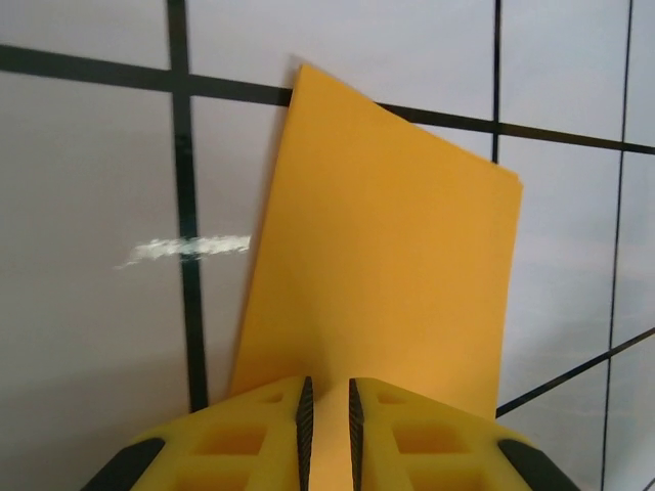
[request] Give me the in-plane correction for aiming the gripper at the orange-yellow paper sheet at (381, 280). A rough figure will do.
[reply] Right 13 mm, then up 16 mm.
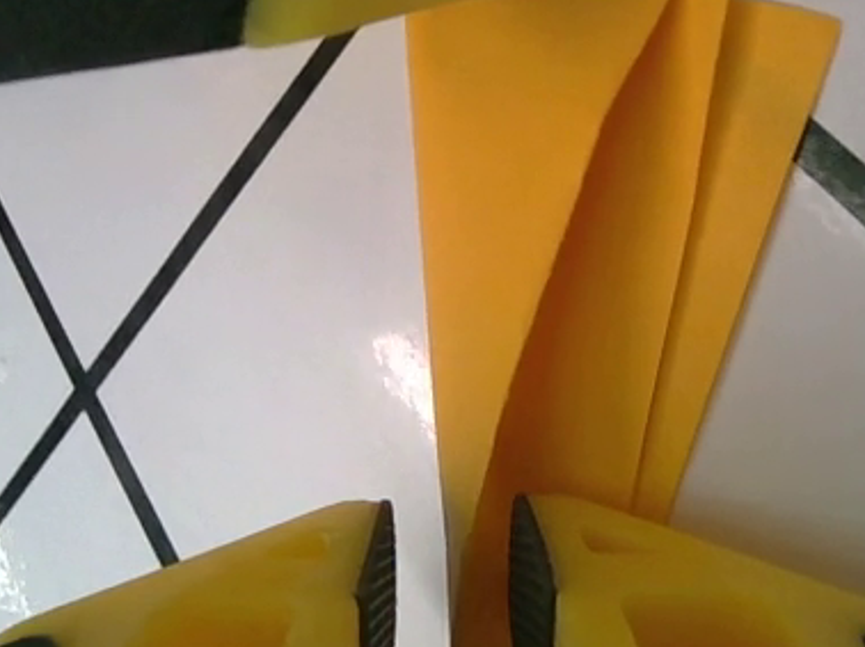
[request] Give me the in-plane correction for aiming the gripper at the orange-yellow paper sheet at (612, 110).
A) right 16 mm, then up 41 mm
B) right 16 mm, then down 41 mm
[reply] A
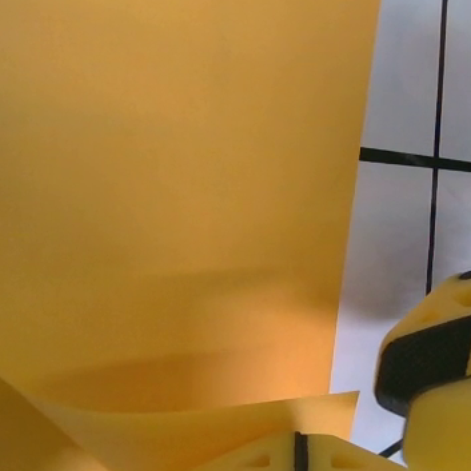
[request] Give me the in-plane correction for aiming the gripper at the orange-yellow paper sheet at (164, 108).
A) right 27 mm, then down 55 mm
B) left 27 mm, then up 55 mm
C) right 27 mm, then up 55 mm
D) left 27 mm, then down 55 mm
[reply] B
